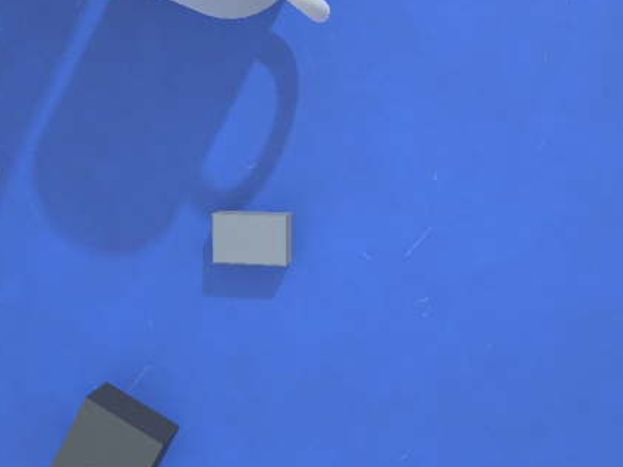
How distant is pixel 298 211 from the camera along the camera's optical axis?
424 millimetres

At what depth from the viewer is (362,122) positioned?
1.345ft

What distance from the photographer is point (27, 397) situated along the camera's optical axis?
1.557 feet

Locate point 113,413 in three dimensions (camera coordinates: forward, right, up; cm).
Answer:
(43.5, -11.5, -10.4)

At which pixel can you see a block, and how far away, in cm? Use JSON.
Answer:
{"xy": [252, 237], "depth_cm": 41.2}

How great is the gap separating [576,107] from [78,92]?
0.275 m

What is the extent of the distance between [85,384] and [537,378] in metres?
0.270

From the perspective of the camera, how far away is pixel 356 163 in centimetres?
41.4

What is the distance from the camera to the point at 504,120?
0.396 metres

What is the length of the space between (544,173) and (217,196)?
0.180 meters

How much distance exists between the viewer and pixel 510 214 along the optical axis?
402mm

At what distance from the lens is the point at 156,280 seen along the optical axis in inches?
17.57

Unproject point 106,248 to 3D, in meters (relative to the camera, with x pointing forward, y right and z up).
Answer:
(0.449, -0.122, -0.009)

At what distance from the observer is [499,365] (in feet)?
1.361
